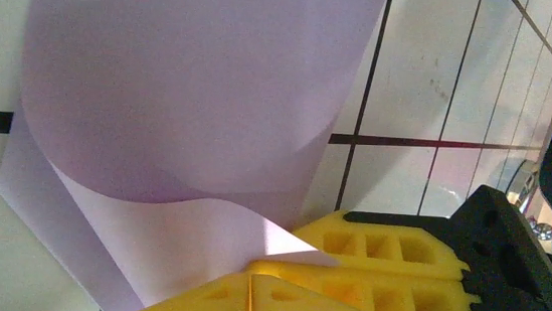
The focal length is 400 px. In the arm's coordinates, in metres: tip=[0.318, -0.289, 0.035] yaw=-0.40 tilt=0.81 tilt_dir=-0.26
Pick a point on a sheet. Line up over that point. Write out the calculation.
Sheet: at (195, 74)
Where the gripper would land: (194, 256)
Gap right in the picture ≈ 0.007 m
Gap up in the picture ≈ 0.047 m
Picture right, in the arm's axes = (cos(yaw), sin(yaw)) = (cos(-0.40), sin(-0.40)) = (0.921, -0.389)
Picture up, in the arm's axes = (-sin(yaw), cos(yaw)) = (0.389, 0.921)
Move = gap right · picture right + gap up · picture up = 0.007 · (0.921, -0.389) + 0.047 · (0.389, 0.921) = (0.025, 0.041) m
Goal = tip + move = (0.318, -0.289) + (0.025, 0.041) = (0.343, -0.248) m
Distance to move = √(0.025² + 0.041²) = 0.048 m
Lined up before the move (within 0.02 m)? 0.048 ≥ 0.02, so no
